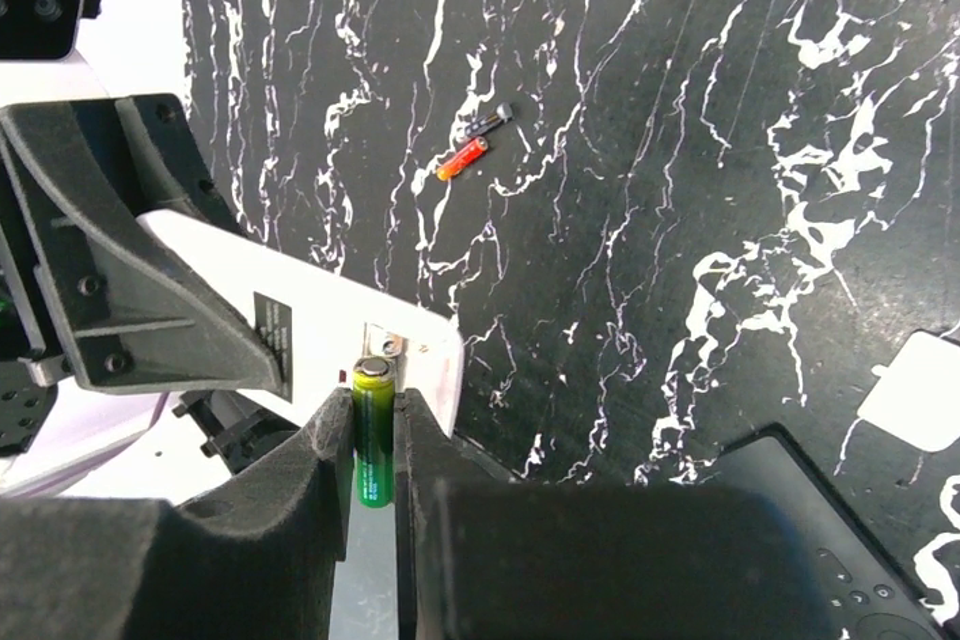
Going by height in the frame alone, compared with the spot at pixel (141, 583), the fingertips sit higher.
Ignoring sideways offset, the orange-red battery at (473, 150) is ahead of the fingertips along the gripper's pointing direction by 26.2 cm.
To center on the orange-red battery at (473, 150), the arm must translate right.
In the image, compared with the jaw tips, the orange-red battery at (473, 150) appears higher.
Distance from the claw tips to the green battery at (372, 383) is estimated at 1.5 cm.
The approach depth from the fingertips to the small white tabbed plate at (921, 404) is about 6.1 cm.
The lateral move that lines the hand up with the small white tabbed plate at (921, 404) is 24.6 cm to the right.
